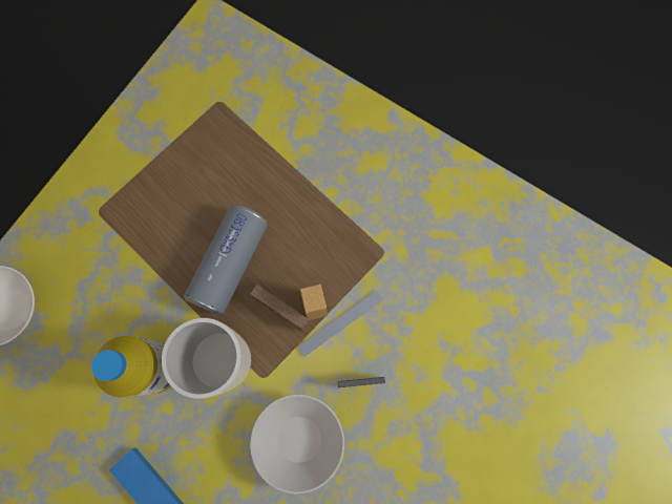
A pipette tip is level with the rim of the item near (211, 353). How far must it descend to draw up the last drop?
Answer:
9.9 centimeters.
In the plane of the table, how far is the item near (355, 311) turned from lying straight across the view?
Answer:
36°.
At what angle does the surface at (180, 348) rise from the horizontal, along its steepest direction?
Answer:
88°.
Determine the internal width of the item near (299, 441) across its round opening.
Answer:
10.4 centimeters.
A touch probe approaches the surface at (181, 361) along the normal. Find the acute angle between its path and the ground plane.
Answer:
3°.
